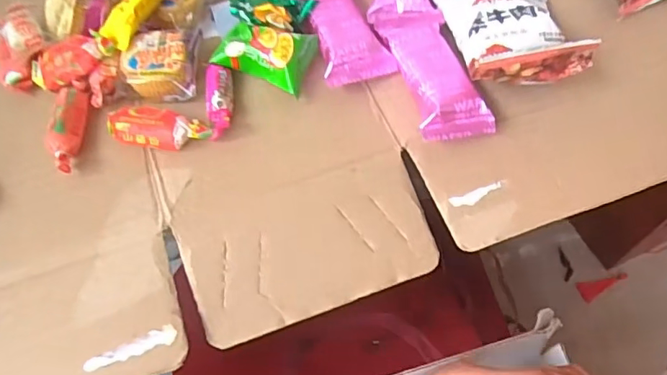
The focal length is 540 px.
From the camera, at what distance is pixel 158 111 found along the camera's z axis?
315mm

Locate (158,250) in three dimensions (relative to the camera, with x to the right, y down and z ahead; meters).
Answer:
(-0.094, 0.034, 0.292)

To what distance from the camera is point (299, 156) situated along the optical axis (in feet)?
1.048

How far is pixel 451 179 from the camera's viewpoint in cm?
31.1

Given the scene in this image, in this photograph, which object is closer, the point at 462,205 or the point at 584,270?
the point at 462,205

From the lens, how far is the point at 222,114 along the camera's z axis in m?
0.320

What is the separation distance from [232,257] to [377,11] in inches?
7.13

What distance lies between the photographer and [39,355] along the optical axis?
0.268 metres

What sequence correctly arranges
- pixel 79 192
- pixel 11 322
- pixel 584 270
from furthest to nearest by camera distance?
pixel 584 270 → pixel 79 192 → pixel 11 322

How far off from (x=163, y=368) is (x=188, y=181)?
0.102 metres

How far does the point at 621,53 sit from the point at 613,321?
0.504m

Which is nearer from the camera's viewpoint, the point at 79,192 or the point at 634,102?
the point at 79,192

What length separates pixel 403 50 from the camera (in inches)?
12.98

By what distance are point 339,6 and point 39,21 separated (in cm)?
19.2

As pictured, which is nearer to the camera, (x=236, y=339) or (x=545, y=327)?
(x=236, y=339)

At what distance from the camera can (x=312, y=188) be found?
311mm

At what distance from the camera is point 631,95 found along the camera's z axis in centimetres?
34.0

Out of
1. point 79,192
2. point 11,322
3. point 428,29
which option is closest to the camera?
point 11,322

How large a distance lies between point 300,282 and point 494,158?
0.134 m

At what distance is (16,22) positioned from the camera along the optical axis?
340 mm

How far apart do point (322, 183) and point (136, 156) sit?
11.0 cm

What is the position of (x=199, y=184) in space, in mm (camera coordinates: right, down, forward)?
(-77, -2, 309)

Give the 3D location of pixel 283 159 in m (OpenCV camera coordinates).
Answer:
(-0.029, -0.016, 0.318)
